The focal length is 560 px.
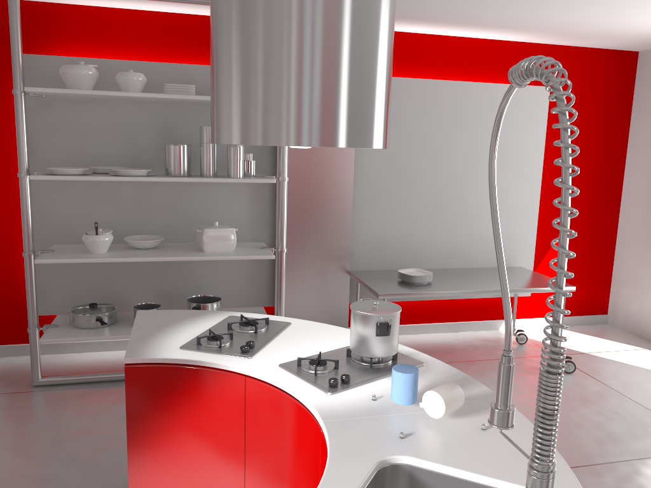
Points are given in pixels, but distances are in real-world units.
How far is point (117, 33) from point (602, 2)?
3315mm

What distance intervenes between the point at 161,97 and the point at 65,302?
5.56 ft

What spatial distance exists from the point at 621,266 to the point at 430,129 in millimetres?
2477

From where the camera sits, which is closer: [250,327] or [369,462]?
[369,462]

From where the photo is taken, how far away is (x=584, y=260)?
5.43 metres

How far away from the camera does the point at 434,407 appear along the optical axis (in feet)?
5.24

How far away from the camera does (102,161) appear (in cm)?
396

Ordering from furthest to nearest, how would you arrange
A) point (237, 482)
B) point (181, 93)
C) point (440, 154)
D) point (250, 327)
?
point (440, 154) → point (181, 93) → point (250, 327) → point (237, 482)

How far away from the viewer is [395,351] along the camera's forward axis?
2.03 metres

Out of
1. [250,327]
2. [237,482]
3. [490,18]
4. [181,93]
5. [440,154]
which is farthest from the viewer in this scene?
[440,154]

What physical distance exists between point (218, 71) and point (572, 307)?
15.5 ft

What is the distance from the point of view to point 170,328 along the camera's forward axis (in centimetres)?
238

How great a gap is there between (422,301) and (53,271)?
3031mm

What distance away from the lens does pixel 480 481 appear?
1.37m

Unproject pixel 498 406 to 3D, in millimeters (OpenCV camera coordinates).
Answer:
(294, 277, 961)

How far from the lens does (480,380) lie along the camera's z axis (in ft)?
13.5

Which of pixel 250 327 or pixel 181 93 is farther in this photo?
pixel 181 93

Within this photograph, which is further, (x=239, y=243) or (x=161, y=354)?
(x=239, y=243)

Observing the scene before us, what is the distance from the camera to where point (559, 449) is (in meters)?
3.20

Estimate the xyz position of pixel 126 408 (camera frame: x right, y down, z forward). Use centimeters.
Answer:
(-73, 60, 206)

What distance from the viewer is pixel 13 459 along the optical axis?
294 cm

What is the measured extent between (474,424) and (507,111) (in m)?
3.59

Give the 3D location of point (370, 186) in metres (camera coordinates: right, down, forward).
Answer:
(0.36, -0.46, 4.47)
